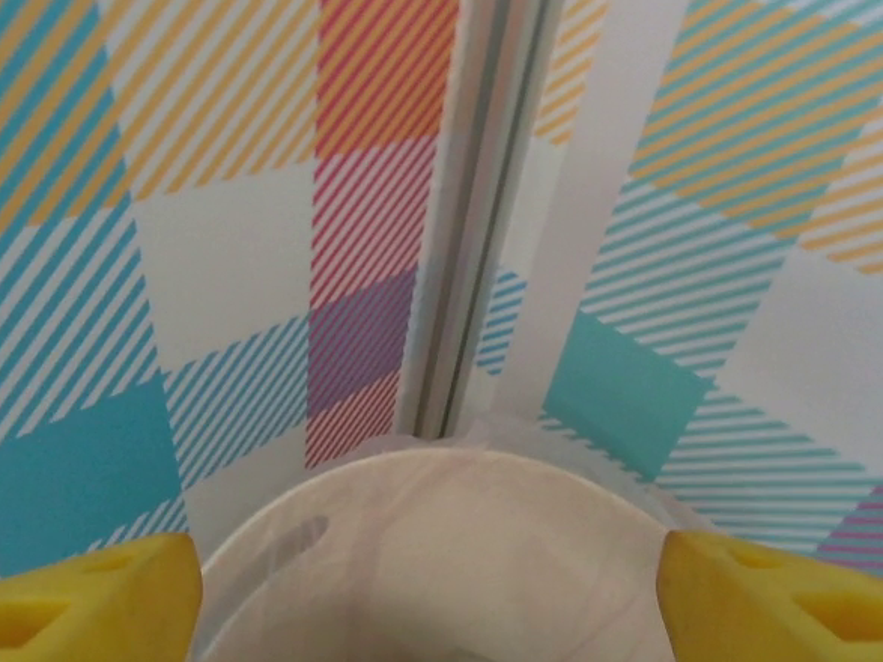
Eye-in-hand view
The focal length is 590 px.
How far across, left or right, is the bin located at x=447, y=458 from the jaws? 0.013m right, approximately.
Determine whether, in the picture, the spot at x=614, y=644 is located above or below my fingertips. In the picture, the spot at x=614, y=644 is below the fingertips.
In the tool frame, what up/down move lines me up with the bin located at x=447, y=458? You'd move 0.121m down.
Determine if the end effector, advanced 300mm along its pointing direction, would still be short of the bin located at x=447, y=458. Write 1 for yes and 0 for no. 0
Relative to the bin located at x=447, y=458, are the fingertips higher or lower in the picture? In the picture, the fingertips appear lower than the bin located at x=447, y=458.
